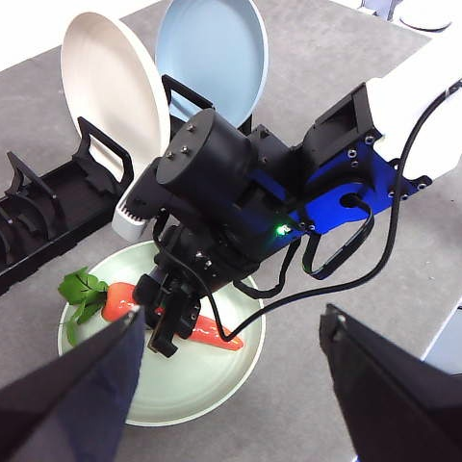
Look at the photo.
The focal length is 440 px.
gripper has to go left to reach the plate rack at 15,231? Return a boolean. True
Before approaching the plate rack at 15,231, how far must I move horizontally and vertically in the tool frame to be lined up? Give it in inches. Left by 9.8 inches, then down by 4.0 inches.
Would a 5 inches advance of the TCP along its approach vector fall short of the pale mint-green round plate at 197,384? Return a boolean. True
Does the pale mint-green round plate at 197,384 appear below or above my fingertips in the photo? Below.
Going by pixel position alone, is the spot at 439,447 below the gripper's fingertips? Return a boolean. True.
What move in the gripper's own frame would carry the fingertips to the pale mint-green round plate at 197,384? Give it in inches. Left by 1.4 inches, then down by 8.2 inches, then forward by 9.1 inches.
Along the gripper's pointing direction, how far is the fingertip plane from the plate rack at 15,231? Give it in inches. 14.2 inches.
